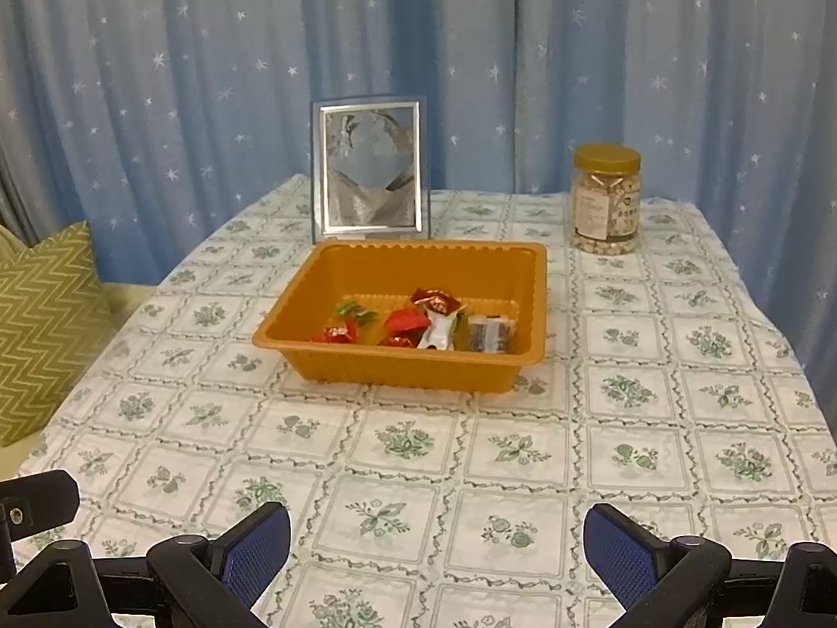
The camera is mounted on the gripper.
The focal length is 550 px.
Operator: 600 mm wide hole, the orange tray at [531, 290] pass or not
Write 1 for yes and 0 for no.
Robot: 1
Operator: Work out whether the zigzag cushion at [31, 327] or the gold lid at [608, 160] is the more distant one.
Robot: the zigzag cushion
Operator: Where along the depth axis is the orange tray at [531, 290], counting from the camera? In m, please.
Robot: about 0.552 m
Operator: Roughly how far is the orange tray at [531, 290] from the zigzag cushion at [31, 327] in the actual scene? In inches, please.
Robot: about 40.6 in
